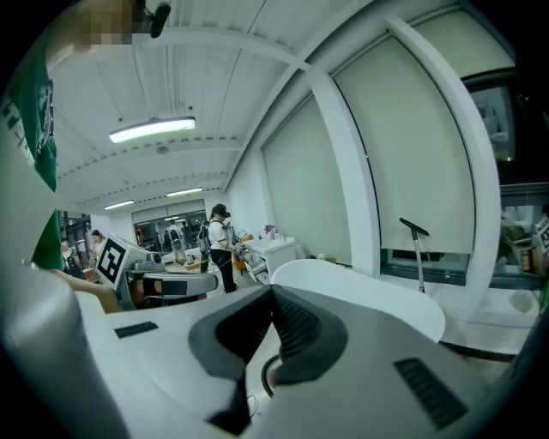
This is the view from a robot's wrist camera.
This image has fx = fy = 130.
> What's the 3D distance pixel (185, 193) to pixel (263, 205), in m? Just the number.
3.07
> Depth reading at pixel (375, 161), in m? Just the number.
0.87
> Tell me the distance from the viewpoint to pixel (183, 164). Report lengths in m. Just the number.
2.70
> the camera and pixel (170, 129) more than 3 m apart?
no
